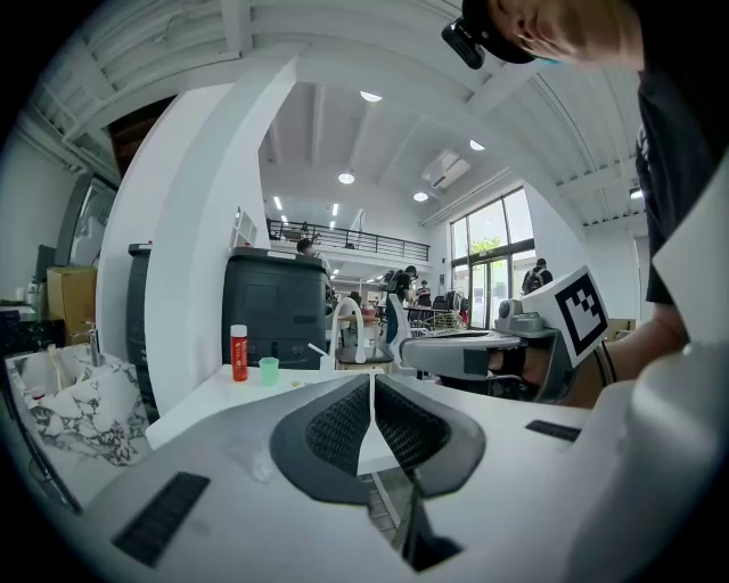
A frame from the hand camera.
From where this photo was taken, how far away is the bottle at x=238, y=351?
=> approximately 51.8 centimetres
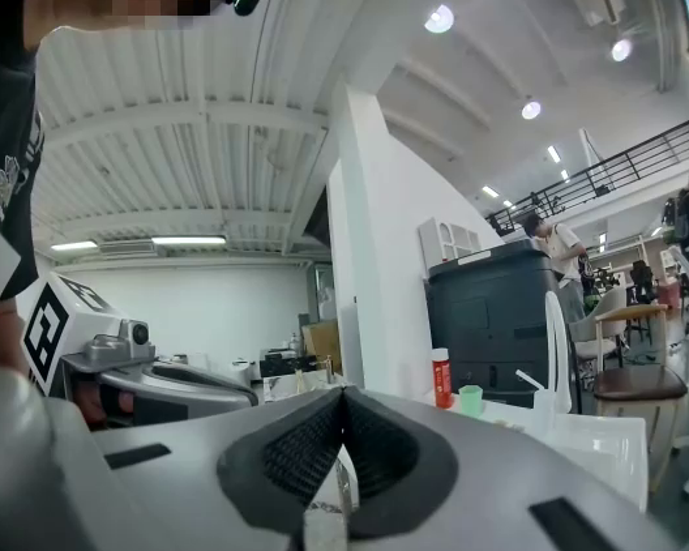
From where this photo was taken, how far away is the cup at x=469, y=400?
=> approximately 45.8 centimetres
